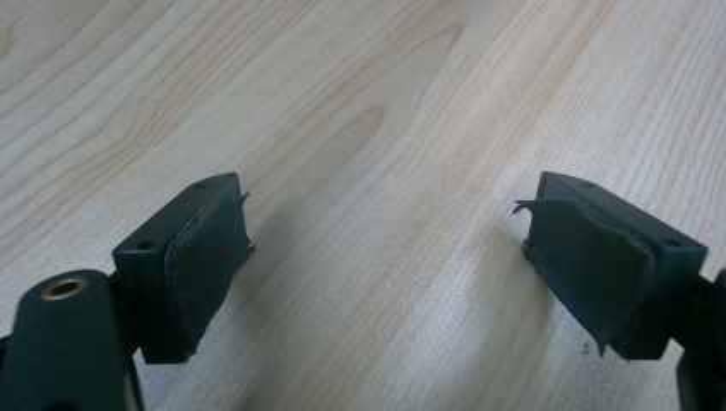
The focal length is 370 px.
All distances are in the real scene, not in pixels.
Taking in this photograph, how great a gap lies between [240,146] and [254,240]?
32mm

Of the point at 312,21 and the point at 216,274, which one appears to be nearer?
the point at 216,274

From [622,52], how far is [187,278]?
0.16 meters

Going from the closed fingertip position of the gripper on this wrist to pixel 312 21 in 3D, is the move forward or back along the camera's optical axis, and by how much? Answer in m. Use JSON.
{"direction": "forward", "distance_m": 0.030}

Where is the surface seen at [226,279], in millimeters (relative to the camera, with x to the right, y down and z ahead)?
(-31, 17, 84)

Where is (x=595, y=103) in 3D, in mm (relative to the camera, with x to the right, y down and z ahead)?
(78, -35, 125)

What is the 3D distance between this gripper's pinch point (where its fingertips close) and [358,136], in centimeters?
2.1

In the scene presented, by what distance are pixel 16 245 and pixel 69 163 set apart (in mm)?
27

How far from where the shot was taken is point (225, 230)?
0.08 m

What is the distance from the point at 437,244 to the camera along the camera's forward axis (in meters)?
0.10

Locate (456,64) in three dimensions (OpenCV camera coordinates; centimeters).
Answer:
(3.3, -5.0, 13.1)

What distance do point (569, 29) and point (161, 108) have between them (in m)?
0.15

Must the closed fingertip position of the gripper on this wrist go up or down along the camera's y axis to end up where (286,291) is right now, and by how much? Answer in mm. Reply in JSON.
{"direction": "down", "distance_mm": 27}

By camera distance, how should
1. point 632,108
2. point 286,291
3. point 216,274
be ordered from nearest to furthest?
1. point 216,274
2. point 286,291
3. point 632,108

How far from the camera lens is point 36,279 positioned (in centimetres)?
9.9

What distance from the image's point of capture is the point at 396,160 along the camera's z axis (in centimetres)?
11.5

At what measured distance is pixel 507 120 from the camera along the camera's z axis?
0.398 ft

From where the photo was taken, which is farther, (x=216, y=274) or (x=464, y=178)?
(x=464, y=178)

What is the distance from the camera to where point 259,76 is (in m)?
0.13

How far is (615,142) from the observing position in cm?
11.9

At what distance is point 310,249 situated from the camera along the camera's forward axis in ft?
0.34

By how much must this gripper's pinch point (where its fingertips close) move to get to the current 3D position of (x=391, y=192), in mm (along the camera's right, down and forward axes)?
(4, 1, 3)

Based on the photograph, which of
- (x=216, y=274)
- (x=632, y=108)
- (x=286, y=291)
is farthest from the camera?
(x=632, y=108)

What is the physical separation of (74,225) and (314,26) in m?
0.10

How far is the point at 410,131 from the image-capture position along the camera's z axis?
0.12 m

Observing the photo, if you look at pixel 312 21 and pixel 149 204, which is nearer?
pixel 149 204

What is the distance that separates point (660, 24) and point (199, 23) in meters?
0.17
